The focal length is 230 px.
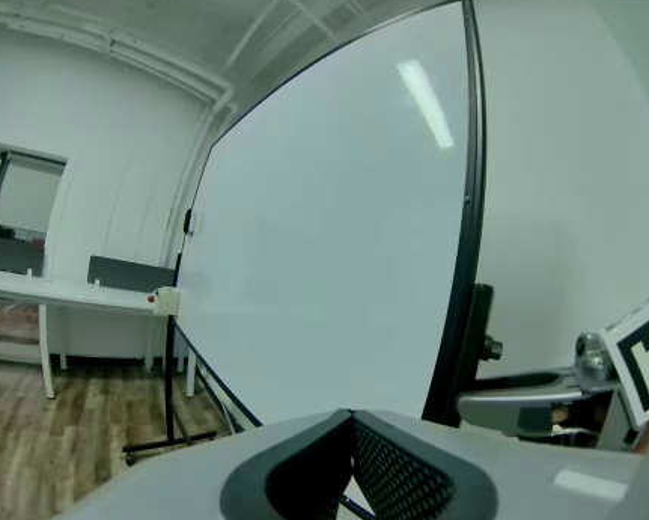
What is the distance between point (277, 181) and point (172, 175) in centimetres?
218.9

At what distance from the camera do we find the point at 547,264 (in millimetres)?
428

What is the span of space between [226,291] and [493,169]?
2.810 ft

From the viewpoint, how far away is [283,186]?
500 mm

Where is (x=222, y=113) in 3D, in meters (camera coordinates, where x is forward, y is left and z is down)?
(2.380, 1.175, -1.684)

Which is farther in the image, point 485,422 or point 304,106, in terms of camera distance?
point 304,106

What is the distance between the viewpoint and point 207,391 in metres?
1.73

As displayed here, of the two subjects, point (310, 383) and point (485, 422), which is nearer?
point (485, 422)

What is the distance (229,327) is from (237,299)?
3.19 inches

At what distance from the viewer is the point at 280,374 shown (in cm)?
38.2

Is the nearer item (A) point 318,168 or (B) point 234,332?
(A) point 318,168

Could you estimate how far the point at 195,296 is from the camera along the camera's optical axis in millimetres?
795

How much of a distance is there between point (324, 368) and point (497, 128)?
873mm

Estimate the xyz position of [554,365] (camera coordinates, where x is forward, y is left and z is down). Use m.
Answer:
(0.350, -0.553, 0.234)

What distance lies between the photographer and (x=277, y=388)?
38.0 centimetres

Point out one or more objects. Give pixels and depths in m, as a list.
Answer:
- whiteboard (319, 250): 0.373 m
- post (478, 347): 0.180 m

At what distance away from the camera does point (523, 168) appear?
0.52 metres

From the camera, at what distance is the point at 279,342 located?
40.1 cm
